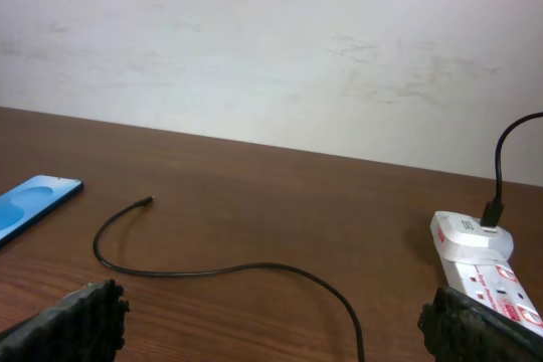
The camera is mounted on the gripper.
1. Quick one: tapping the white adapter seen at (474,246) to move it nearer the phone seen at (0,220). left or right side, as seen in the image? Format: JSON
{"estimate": "right"}
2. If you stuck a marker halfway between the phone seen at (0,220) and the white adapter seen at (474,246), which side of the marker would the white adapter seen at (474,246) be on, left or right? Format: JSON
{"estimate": "right"}
